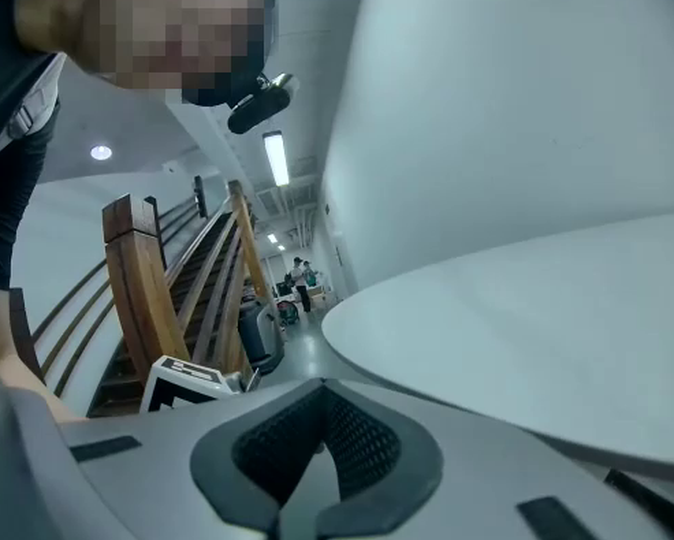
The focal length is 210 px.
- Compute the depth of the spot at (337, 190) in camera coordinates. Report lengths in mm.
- 2586 mm
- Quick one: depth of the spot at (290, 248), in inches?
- 231.5 in
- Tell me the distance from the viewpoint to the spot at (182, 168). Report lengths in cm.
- 516.3 cm
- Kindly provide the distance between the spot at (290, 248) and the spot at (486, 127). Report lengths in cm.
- 567.2 cm
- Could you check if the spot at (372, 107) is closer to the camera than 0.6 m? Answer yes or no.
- no
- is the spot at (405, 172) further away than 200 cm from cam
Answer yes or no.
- no
